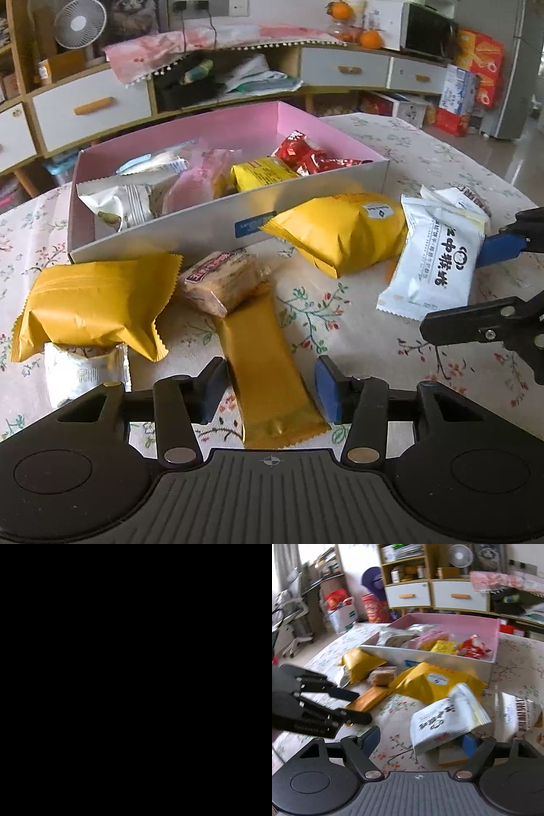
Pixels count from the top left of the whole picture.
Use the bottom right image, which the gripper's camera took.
A string stretched from the white packet at 446,721 to the spot at pixel 403,811 would measure eleven centimetres.
The distance from the camera to the white packet at 446,721 comes out to thirteen centimetres.
From the viewpoint of this photo, the spot at pixel 519,635 is eighty-one centimetres away.
Ranking the spot at pixel 288,685 and the spot at pixel 403,699 by depth, the farther comes out as the spot at pixel 403,699.
Between the spot at pixel 403,811 and the spot at pixel 515,712, the object deeper in the scene is the spot at pixel 515,712.
Between the spot at pixel 365,645 and the spot at pixel 457,601, the one lying at greater depth is the spot at pixel 457,601.
